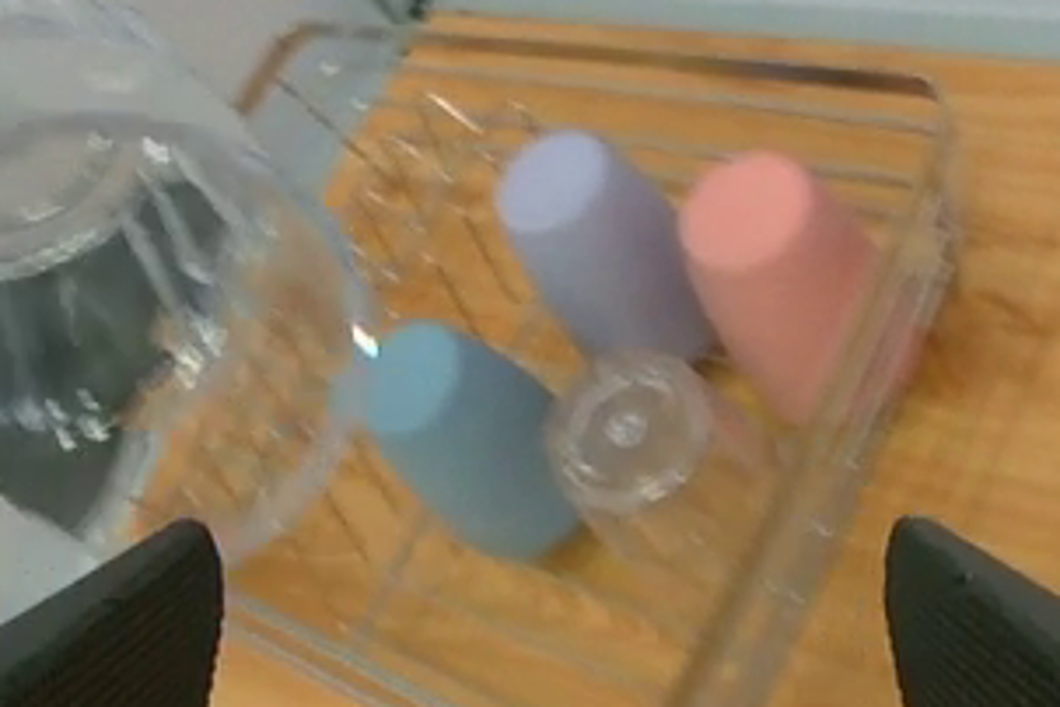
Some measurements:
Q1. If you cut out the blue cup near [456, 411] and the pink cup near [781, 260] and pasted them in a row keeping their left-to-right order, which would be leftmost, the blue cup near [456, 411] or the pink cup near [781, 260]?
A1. the blue cup

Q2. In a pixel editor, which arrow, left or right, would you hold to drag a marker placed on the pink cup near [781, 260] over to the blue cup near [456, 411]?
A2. left

